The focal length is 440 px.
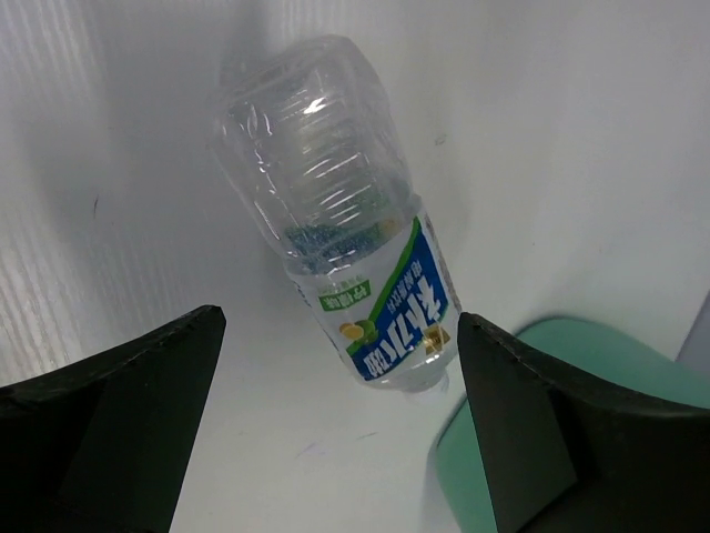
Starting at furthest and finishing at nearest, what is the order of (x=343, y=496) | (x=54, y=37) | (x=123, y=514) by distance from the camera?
(x=343, y=496) → (x=54, y=37) → (x=123, y=514)

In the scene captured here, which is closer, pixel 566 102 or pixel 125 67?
pixel 125 67

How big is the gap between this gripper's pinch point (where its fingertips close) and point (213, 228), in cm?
9.7

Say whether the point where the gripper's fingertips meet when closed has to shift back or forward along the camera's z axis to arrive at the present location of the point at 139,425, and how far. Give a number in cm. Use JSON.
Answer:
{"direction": "back", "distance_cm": 5.3}

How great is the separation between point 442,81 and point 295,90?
7.3 centimetres

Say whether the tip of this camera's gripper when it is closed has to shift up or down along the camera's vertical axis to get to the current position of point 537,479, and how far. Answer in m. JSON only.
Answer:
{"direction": "down", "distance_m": 0.024}

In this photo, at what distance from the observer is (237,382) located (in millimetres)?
261

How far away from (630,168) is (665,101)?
0.137ft

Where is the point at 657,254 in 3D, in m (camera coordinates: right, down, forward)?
(0.230, -0.012, 0.328)

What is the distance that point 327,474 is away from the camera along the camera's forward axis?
1.074 ft

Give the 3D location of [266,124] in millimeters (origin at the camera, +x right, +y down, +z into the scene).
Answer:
(-40, -66, 198)

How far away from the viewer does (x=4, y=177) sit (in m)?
0.175

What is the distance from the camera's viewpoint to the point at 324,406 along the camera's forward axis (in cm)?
29.4

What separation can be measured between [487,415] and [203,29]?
0.578 feet

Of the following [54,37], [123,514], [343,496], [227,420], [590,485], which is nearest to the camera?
[590,485]

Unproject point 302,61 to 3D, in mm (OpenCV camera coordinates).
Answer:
(-23, -92, 191)

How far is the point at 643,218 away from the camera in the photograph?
12.00 inches

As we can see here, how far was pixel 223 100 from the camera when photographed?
0.188m

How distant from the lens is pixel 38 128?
0.171 m

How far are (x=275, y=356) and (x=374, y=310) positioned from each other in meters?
0.101

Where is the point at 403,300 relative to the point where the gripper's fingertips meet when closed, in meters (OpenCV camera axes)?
(0.027, -0.004, 0.037)

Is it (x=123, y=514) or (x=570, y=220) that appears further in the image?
(x=570, y=220)

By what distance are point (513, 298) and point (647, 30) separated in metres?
0.172

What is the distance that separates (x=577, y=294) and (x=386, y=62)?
0.224m

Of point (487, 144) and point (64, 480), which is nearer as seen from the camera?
point (64, 480)

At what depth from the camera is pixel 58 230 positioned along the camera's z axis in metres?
0.191

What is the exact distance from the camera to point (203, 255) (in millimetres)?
218
